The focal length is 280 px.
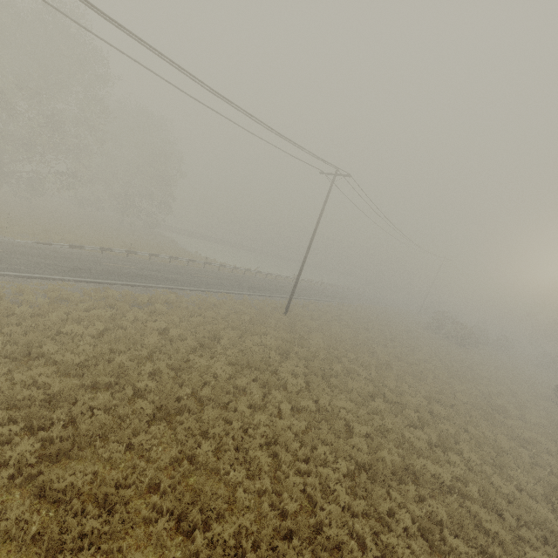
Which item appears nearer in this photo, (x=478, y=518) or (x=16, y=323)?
(x=478, y=518)

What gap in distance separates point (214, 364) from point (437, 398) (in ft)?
43.1

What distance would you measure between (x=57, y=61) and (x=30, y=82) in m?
3.14

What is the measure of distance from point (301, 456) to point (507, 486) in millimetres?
8597

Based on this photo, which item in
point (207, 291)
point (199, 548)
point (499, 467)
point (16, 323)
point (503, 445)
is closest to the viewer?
point (199, 548)

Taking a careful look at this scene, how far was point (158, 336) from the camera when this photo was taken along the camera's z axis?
12195mm

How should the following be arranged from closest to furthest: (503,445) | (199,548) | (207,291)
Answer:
(199,548)
(503,445)
(207,291)

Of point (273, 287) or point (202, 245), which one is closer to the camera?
point (273, 287)

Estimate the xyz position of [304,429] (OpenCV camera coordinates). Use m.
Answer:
(0.87, 5.10, 9.47)

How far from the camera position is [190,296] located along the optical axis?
19172 millimetres

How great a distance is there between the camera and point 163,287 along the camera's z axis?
65.0ft

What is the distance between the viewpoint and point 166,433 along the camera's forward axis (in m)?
7.97

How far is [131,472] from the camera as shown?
656 centimetres

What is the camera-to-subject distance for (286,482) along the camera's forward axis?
7.14 m

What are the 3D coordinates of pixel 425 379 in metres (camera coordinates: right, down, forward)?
(9.98, 6.84, 18.95)

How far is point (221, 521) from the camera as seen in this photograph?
6141 mm

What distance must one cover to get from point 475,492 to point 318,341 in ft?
35.4

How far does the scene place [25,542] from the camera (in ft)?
15.3

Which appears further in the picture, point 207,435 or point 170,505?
point 207,435

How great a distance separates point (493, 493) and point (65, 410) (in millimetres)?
13104

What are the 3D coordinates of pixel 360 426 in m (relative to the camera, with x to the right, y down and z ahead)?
(3.15, 5.70, 10.77)
